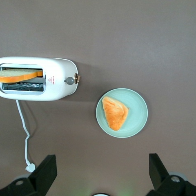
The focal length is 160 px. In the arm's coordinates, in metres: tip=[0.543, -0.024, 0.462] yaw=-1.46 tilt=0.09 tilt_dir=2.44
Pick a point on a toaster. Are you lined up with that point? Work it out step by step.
Toaster: at (57, 87)
Where the gripper would land: (120, 89)
Gap right in the image: about -0.179 m
Gap up in the image: about 0.027 m
Image right, in the arm's axes = (cos(yaw), sin(yaw)) = (cos(-1.46), sin(-1.46)) = (0.111, -0.994)
Image up, in the arm's axes = (-sin(yaw), cos(yaw)) = (0.994, 0.111)
Move = gap right * image right + gap up * image up = -0.179 * (0.111, -0.994) + 0.027 * (0.994, 0.111) = (0.007, 0.181) m
New position = tip + move = (0.543, -0.024) + (0.007, 0.181) = (0.550, 0.157) m
Distance to move = sqrt(0.007^2 + 0.181^2) = 0.181 m
Lined up (within 0.02 m)? 0.181 >= 0.02, so no
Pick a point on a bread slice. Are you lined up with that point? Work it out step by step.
Bread slice: at (12, 74)
Where the gripper would land: (120, 89)
Gap right in the image: about -0.275 m
Gap up in the image: about 0.069 m
Image right, in the arm's axes = (cos(yaw), sin(yaw)) = (cos(-1.46), sin(-1.46)) = (0.111, -0.994)
Image up, in the arm's axes = (-sin(yaw), cos(yaw)) = (0.994, 0.111)
Move = gap right * image right + gap up * image up = -0.275 * (0.111, -0.994) + 0.069 * (0.994, 0.111) = (0.038, 0.281) m
New position = tip + move = (0.543, -0.024) + (0.038, 0.281) = (0.581, 0.257) m
Distance to move = sqrt(0.038^2 + 0.281^2) = 0.284 m
Lined up (within 0.02 m)? 0.284 >= 0.02, so no
